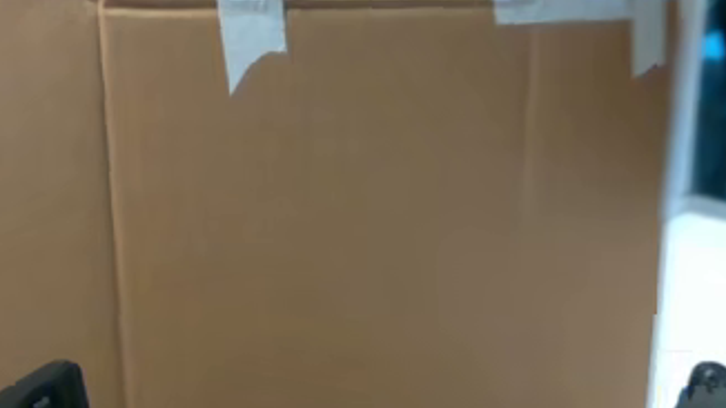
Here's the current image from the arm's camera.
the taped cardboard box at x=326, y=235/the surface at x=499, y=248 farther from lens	the surface at x=499, y=248
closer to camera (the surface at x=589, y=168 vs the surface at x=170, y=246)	the surface at x=170, y=246
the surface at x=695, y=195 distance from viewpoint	83cm
